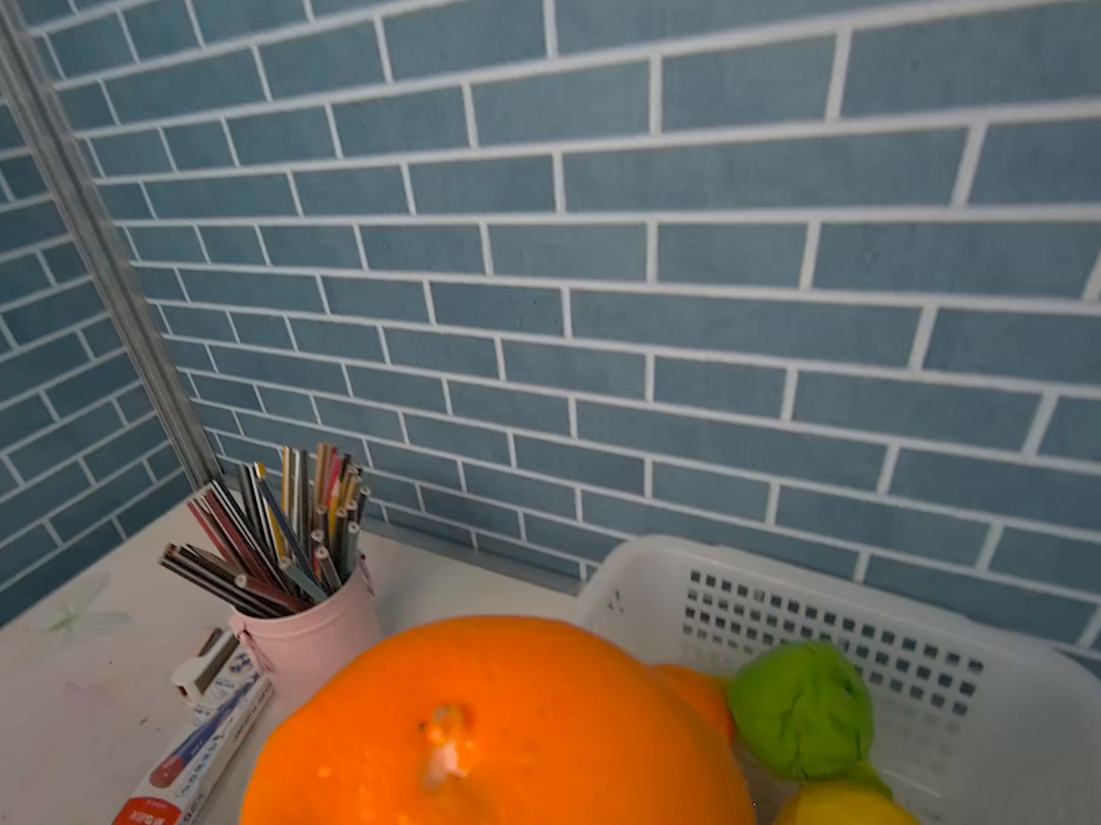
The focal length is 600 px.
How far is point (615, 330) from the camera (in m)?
0.42
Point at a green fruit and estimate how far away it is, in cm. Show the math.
Location: (801, 702)
Endpoints: (750, 749), (861, 677)
Span in pixels = √((861 - 750)² + (749 - 677)²) = 132 px
Actual span ≈ 6.9 cm
Distance from the camera = focal length · actual span / span in pixels = 600 · 6.9 / 132 = 31.4 cm
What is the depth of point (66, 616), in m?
0.61
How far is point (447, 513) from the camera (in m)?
0.63
